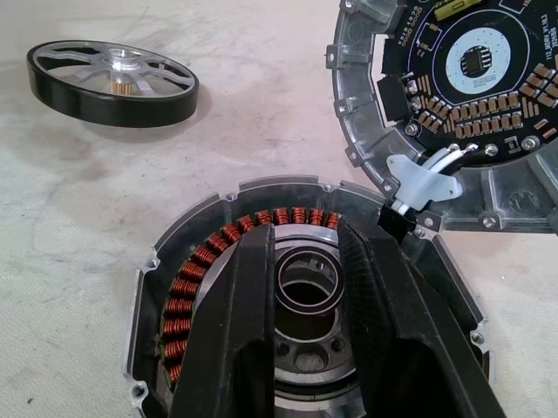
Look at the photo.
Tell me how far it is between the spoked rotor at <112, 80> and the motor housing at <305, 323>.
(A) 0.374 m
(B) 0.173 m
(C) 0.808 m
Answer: (B)
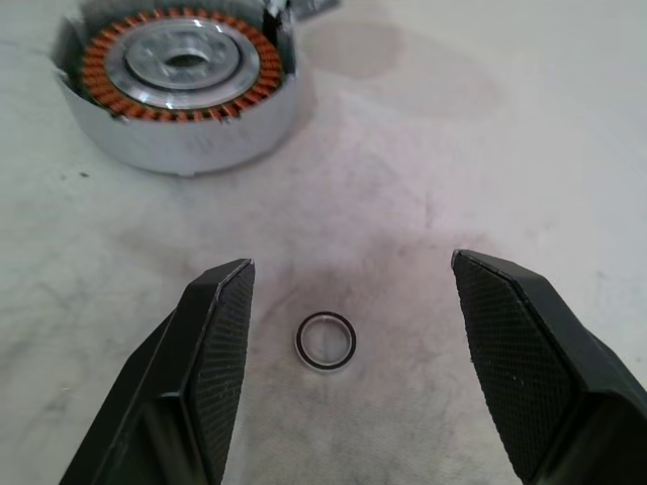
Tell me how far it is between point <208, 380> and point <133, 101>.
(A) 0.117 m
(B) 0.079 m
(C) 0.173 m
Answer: (A)
